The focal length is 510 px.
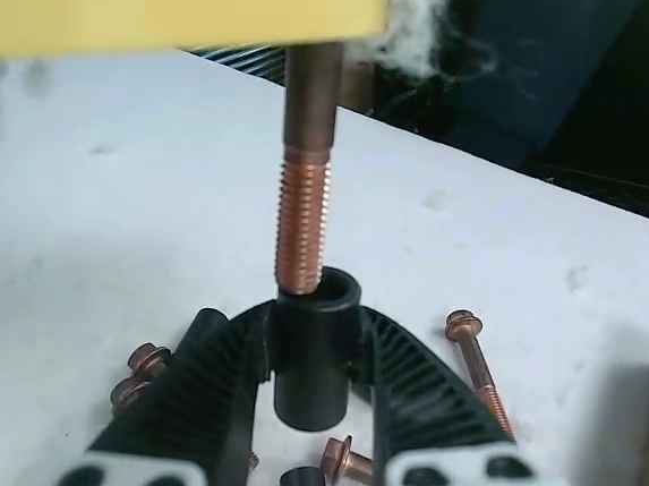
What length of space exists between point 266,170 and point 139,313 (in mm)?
160

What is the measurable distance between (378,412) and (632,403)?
220 millimetres

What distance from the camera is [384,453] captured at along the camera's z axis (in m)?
0.08

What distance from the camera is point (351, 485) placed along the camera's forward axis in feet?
0.68

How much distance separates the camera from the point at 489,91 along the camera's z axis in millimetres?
457

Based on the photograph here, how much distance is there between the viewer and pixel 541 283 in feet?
1.05

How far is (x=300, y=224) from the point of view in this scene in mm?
109

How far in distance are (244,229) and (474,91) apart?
10.60 inches

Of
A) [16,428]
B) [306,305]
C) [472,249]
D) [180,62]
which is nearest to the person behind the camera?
[306,305]

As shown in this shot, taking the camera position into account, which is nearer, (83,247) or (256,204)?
(83,247)

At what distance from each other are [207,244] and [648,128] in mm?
479

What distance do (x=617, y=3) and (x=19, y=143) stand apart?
466mm

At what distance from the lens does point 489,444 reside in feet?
0.27

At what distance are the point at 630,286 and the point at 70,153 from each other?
1.297ft

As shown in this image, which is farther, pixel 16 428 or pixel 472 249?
pixel 472 249

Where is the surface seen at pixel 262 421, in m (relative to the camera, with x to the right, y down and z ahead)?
(-0.027, 0.078, 0.226)

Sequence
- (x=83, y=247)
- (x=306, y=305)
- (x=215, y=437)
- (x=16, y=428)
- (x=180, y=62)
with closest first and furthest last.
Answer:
(x=215, y=437) → (x=306, y=305) → (x=16, y=428) → (x=83, y=247) → (x=180, y=62)

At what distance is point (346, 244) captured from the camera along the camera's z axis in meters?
0.33

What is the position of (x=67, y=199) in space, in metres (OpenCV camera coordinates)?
(-0.165, -0.028, 0.333)

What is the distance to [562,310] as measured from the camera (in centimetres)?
30.1

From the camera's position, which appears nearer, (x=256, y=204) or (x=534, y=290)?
(x=534, y=290)

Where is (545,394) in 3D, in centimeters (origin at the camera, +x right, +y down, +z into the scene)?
(10.9, 7.5, 25.2)

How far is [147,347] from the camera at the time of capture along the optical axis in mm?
233
